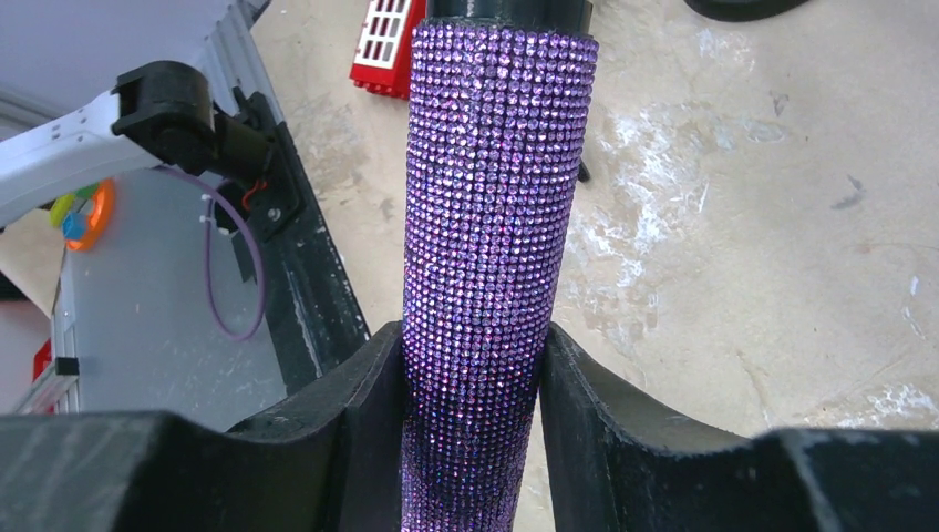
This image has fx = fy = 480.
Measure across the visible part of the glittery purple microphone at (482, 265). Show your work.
Physical size ≈ 3.6 cm
Edge pixels: (406, 261), (558, 269)
Apparent size = √((558 − 406)² + (269 − 261)²) = 152 px
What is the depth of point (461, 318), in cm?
10.9
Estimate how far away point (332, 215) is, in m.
0.488
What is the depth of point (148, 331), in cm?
62.2
